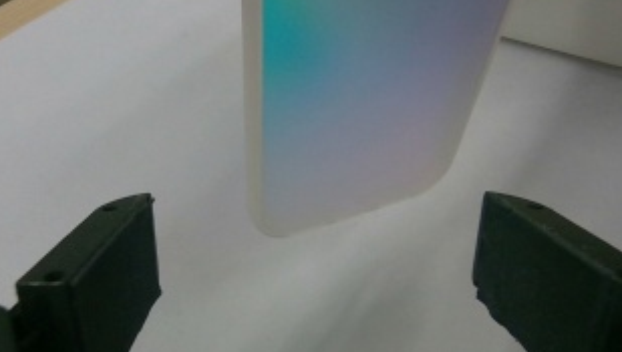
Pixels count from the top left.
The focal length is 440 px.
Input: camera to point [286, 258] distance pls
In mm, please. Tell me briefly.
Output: The camera sees point [286, 258] at a depth of 197 millimeters.
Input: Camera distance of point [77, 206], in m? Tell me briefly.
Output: Point [77, 206] is at a depth of 0.218 meters.
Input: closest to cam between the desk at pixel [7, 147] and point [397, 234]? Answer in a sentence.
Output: In the comparison between the desk at pixel [7, 147] and point [397, 234], the closer to the camera is point [397, 234].
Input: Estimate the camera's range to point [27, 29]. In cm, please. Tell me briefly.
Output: Point [27, 29] has a depth from the camera of 32.6 centimeters.
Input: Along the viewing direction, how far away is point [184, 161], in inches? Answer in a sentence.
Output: Seen from the camera, point [184, 161] lies at a depth of 9.3 inches.
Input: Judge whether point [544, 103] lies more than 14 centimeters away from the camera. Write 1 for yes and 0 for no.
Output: 1
